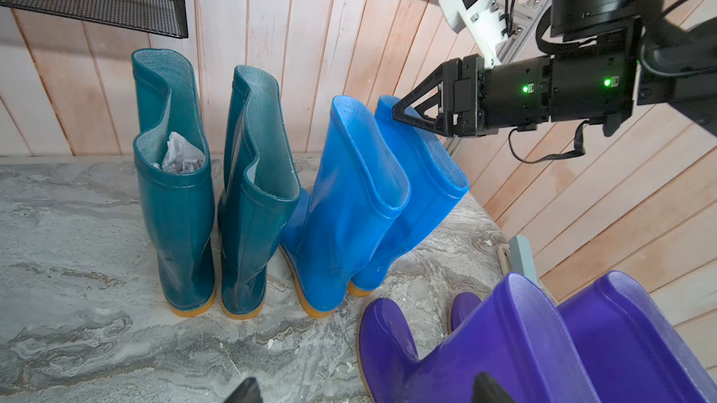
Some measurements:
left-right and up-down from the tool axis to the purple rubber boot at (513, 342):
Right: 109 millimeters, then down: 84 millimeters.
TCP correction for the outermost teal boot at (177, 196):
Left: 140 millimeters, then up: 6 millimeters.
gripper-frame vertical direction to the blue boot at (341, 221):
Down.
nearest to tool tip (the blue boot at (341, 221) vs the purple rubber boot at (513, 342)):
The purple rubber boot.
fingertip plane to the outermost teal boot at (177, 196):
137 millimeters.
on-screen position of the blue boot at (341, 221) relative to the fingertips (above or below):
Above.
